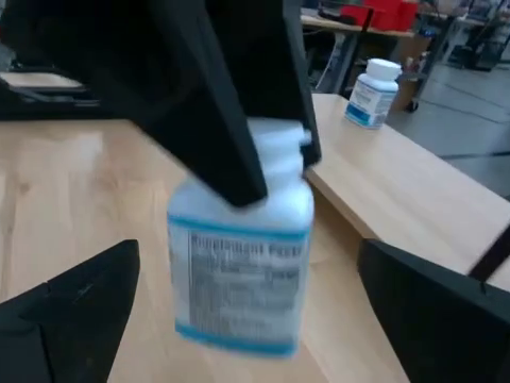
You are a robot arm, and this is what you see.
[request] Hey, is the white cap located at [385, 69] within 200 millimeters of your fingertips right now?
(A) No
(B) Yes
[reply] A
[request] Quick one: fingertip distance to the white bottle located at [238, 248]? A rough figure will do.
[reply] 3 millimeters
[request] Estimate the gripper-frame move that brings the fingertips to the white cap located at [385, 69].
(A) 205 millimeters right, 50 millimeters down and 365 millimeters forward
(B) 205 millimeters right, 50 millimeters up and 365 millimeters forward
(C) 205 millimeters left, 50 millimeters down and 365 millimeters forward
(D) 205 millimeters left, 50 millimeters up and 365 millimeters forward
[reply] B
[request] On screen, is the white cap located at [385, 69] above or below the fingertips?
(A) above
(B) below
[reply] A
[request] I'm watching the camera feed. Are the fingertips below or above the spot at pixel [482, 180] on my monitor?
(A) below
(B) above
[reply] A
